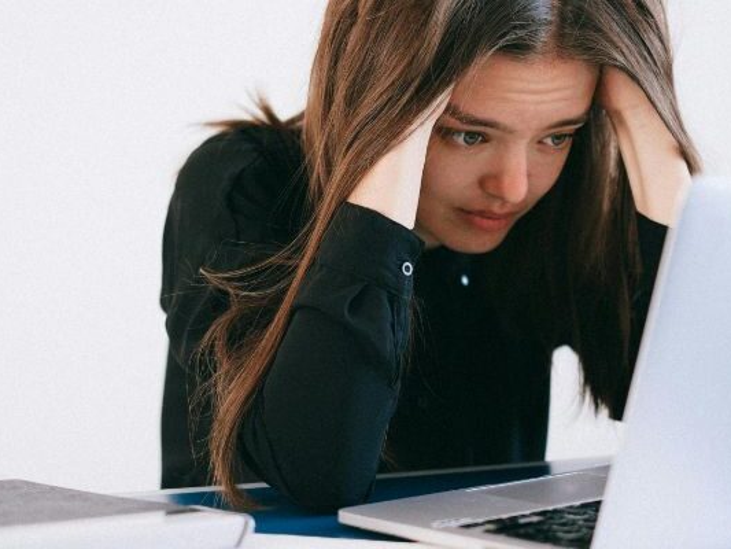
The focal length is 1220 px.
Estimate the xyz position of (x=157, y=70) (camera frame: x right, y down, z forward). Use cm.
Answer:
(-43, -42, 251)

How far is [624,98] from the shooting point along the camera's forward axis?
1.33m

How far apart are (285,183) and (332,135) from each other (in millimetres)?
192

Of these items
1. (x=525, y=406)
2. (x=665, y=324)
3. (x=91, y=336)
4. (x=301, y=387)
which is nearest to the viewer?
(x=665, y=324)

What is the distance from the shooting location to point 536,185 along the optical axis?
4.50ft

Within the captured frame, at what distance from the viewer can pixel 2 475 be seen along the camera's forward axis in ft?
7.75

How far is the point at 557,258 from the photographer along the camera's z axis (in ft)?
5.11

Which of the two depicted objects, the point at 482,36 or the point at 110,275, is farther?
the point at 110,275

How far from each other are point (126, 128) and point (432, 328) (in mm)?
1132

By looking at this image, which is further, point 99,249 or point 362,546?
point 99,249

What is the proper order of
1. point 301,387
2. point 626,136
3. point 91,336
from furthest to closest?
point 91,336
point 626,136
point 301,387

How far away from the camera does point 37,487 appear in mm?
856

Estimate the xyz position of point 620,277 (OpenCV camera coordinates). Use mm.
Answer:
(320, 4, 1540)

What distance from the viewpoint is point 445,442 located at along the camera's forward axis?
1568 millimetres

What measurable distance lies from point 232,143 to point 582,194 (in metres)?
0.44

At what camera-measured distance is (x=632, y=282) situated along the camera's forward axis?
1562mm

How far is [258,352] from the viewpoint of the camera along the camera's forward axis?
44.7 inches

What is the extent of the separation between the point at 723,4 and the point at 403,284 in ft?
7.29

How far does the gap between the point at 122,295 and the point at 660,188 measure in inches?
54.9

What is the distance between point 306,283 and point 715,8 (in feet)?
7.35

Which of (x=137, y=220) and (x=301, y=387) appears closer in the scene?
(x=301, y=387)

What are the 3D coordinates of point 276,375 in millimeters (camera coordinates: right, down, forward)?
(-81, 92, 1107)

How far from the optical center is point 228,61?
260cm
